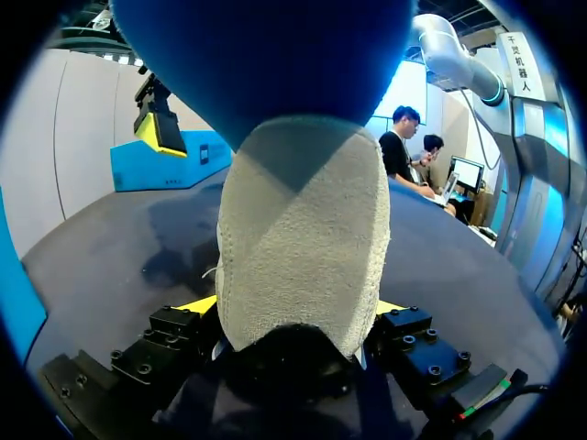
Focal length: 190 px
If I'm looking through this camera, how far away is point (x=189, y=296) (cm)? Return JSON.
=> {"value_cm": 13.6}
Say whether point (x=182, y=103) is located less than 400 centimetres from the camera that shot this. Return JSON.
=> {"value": true}
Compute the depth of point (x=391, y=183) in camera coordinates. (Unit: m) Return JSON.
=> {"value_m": 0.574}
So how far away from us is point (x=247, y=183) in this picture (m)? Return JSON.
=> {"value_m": 0.060}
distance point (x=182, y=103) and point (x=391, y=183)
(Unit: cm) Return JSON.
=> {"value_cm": 265.9}
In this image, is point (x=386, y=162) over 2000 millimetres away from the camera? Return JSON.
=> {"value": false}
